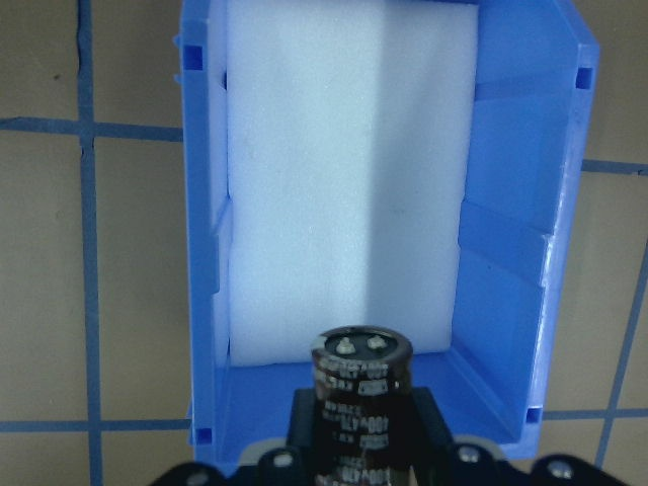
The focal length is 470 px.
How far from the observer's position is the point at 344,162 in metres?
0.352

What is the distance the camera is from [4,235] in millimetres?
342

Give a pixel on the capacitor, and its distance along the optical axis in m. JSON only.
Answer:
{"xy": [361, 384], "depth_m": 0.130}

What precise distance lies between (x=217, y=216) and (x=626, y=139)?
1.159ft

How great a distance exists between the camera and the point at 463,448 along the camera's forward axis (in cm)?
11.5

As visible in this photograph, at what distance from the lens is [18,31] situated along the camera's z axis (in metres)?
0.313

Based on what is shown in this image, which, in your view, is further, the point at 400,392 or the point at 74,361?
the point at 74,361

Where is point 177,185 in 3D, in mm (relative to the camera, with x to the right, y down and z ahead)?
(-115, -41, 352)

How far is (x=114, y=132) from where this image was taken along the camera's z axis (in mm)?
337

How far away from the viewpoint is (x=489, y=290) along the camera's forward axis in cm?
34.0

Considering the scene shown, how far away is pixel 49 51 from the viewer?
31.9 cm

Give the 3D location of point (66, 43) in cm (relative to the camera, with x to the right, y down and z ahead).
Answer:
(-18.1, -13.5, 31.9)

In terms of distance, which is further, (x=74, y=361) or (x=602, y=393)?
(x=602, y=393)

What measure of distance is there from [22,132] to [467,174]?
328 mm

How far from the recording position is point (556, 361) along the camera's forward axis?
0.442m

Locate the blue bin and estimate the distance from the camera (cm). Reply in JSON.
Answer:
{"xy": [506, 253], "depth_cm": 31.6}

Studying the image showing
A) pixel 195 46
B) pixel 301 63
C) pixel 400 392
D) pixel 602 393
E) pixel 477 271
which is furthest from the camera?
pixel 602 393

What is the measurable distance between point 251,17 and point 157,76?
0.079m

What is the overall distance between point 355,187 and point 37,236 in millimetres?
240
